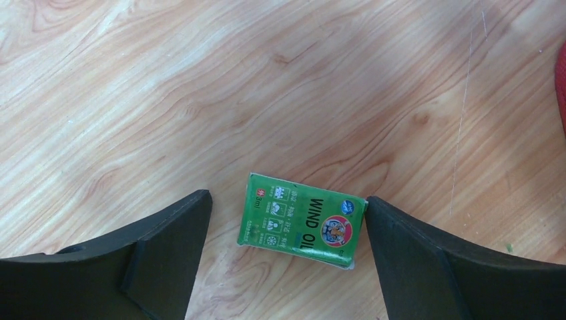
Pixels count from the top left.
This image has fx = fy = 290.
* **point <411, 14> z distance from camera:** 6.2 in
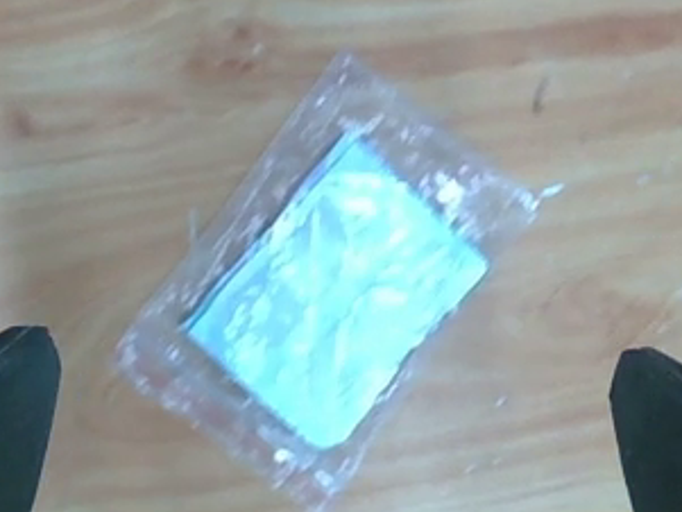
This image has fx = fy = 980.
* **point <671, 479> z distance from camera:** 4.9 in
